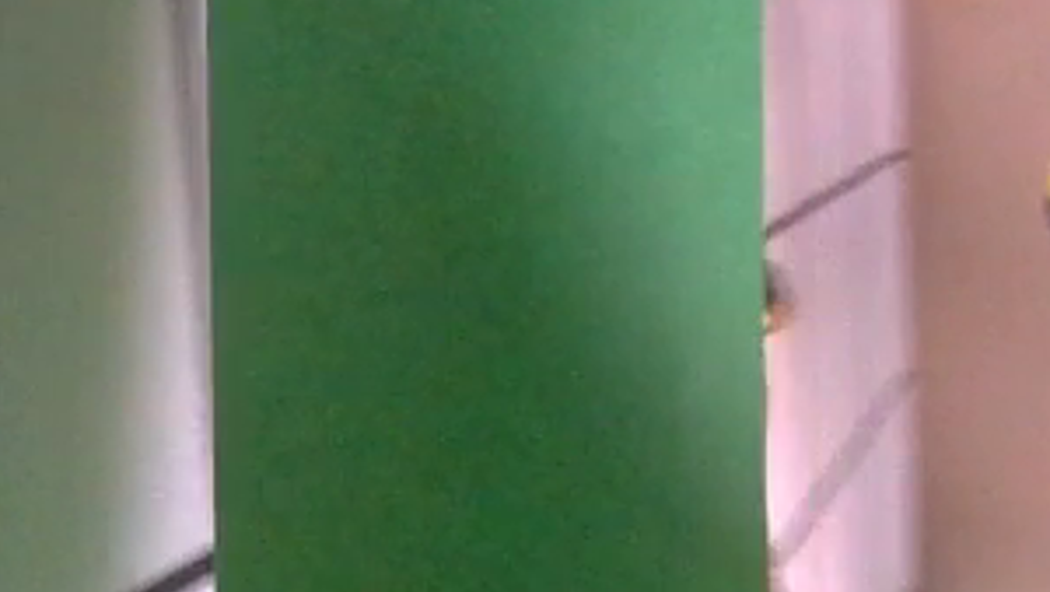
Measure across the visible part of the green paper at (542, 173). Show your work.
Real size ~ 2.7 cm
Edge pixels: (216, 178), (759, 171)
Size in pixels = sqrt((759 - 216)**2 + (178 - 171)**2) = 543 px
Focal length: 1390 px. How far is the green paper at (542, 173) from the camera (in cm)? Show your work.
Depth = focal length * real size / size in pixels = 1390 * 2.7 / 543 = 6.9 cm
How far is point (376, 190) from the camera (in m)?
0.063
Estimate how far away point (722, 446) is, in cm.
6.8
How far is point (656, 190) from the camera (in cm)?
6.5
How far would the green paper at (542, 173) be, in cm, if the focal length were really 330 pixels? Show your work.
Depth = focal length * real size / size in pixels = 330 * 2.7 / 543 = 1.6 cm
